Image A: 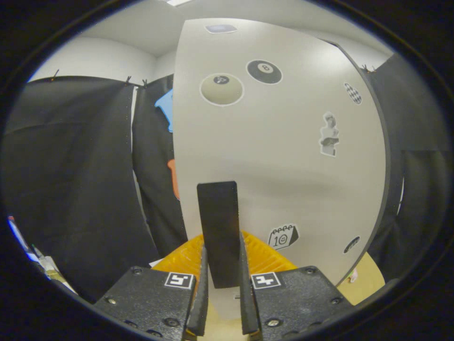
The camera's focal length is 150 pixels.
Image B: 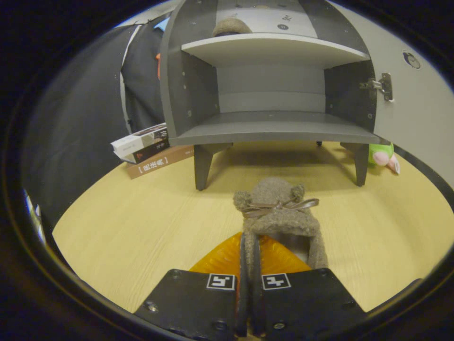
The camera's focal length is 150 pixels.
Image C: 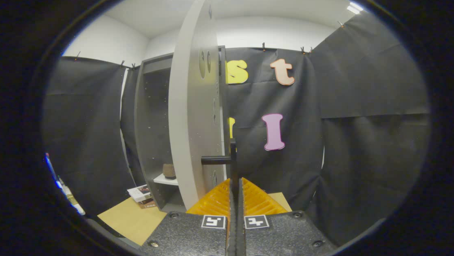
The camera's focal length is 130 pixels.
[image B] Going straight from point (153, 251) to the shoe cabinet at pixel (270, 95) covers 19.7 inches.
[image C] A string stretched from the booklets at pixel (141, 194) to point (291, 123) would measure 48.7 inches.
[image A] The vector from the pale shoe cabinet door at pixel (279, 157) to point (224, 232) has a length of 4.4 inches.
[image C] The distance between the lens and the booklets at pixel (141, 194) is 25.6 inches.
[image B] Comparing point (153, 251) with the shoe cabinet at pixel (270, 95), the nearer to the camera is point (153, 251).
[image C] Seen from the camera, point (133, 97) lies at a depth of 41.4 inches.
